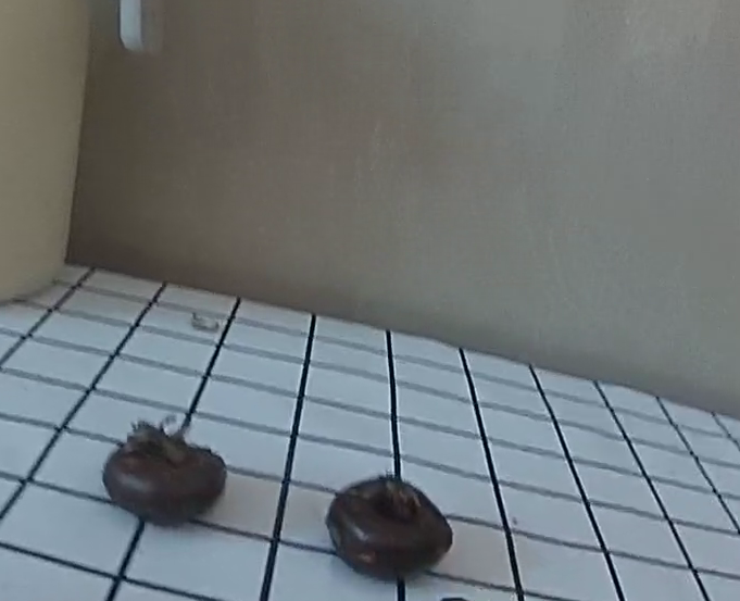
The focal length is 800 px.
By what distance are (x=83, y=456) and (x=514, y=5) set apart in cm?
36.5

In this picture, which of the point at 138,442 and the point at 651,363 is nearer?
the point at 138,442

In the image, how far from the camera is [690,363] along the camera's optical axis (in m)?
0.544

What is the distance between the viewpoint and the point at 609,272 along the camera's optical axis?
0.526 metres

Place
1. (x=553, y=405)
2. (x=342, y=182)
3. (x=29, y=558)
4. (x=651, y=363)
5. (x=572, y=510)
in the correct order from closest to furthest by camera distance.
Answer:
(x=29, y=558), (x=572, y=510), (x=553, y=405), (x=342, y=182), (x=651, y=363)

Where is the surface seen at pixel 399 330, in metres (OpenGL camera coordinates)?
(0.019, -0.020, -0.535)

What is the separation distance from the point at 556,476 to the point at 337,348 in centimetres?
14.8

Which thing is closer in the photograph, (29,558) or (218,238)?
(29,558)

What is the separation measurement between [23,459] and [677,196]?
426 millimetres

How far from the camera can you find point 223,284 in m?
0.524

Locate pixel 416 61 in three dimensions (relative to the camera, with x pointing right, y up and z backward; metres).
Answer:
(0.032, 0.147, -0.487)

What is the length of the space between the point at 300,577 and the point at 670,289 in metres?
0.365

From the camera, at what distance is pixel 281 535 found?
28.7cm

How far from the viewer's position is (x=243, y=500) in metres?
0.301

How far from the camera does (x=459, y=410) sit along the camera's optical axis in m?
0.427

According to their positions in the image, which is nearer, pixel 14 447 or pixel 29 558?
pixel 29 558

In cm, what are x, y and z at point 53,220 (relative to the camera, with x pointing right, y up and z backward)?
(-17.1, 4.7, -42.3)

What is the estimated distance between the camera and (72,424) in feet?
1.048

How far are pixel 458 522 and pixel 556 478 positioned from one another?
0.261ft

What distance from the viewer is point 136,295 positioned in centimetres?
47.0

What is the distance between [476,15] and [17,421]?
0.353 metres

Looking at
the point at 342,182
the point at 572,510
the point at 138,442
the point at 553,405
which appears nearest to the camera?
the point at 138,442

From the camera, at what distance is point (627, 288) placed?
1.732ft
